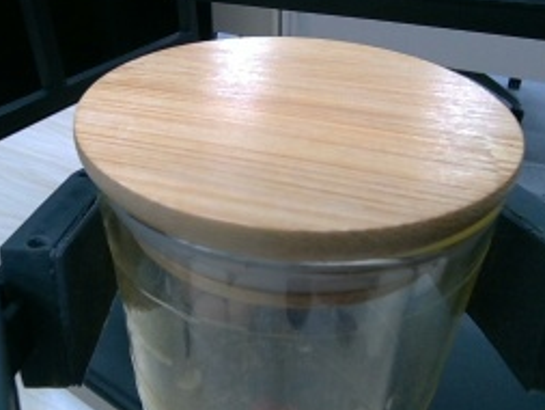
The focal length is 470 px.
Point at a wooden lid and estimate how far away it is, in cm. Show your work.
Position in the image: (285, 147)
Endpoints: (78, 148), (522, 148)
Apparent span = 522 - 78 = 444 px
Physical span ≈ 6.2 cm
Distance from the camera = focal length × physical span / apparent span = 470 × 6.2 / 444 = 6.6 cm
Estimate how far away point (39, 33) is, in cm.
24.4
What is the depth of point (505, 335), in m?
0.08
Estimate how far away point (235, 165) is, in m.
0.06
